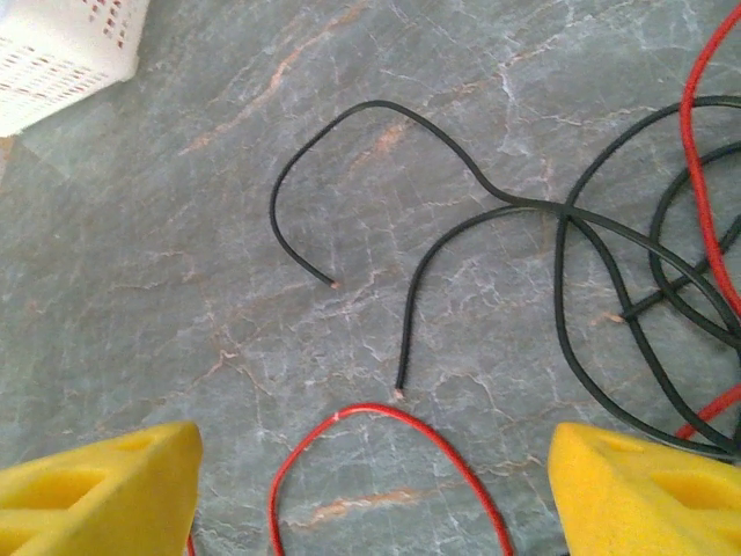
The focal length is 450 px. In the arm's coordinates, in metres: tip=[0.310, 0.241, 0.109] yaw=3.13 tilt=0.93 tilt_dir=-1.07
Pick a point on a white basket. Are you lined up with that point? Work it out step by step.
White basket: pixel (65, 49)
Going straight down, the gripper lands at: (513, 435)
Error right in the picture ≈ -0.303 m
Error up in the picture ≈ 0.285 m
Picture right, in the arm's axes = (cos(yaw), sin(yaw)) = (cos(3.13), sin(3.13)) = (-1.000, 0.012)
Picture up, in the arm's axes = (-sin(yaw), cos(yaw)) = (-0.012, -1.000)
Move = error right × picture right + error up × picture up = -0.303 × (-1.000, 0.012) + 0.285 × (-0.012, -1.000) = (0.300, -0.289) m
New position = tip + move = (0.310, 0.241) + (0.300, -0.289) = (0.610, -0.048) m
Length of the move = √(0.300² + (-0.289)²) = 0.417 m
Lined up (within 0.02 m)? 0.417 ≥ 0.02, so no
